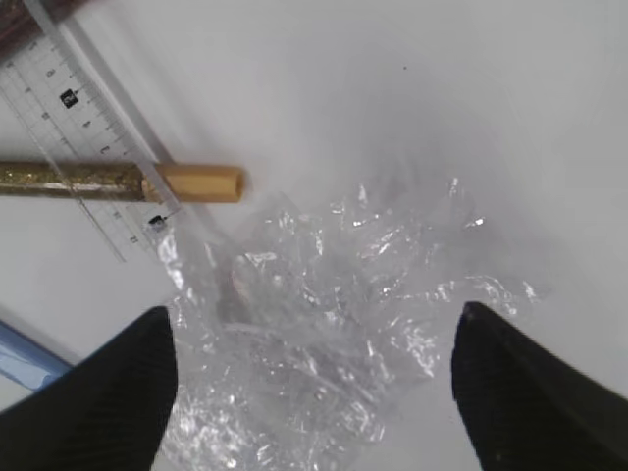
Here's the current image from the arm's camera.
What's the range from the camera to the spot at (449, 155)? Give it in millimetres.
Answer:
173mm
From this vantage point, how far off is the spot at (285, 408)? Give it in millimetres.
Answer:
198mm
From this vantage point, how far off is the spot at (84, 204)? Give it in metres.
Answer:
0.185m
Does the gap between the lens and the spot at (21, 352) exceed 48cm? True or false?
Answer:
false
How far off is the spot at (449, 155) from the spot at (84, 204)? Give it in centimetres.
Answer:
13.8cm
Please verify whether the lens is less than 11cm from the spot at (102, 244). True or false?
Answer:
false
